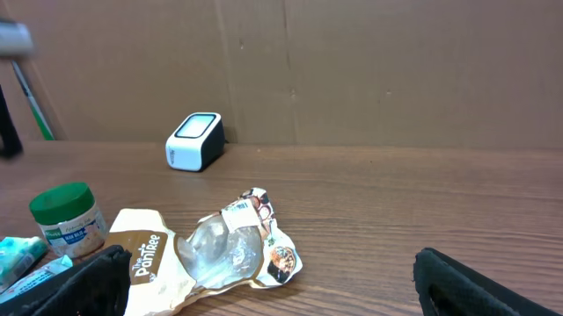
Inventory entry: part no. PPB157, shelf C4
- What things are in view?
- Green-lidded jar, snack packet, white-and-black block, teal packets, brown table and wall, black gripper fingers
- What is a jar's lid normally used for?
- Closing the jar
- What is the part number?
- PPB157
- Estimate how far from the lens the brown cardboard wall at [369, 71] is. Reply in plain English.
- That's 54 cm.
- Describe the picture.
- A gripper's black fingers frame a brown tabletop with a green-lidded jar, a crumpled clear-and-brown packet, teal packets and a small white-and-black block in front of a plain brown wall.
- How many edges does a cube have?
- Twelve
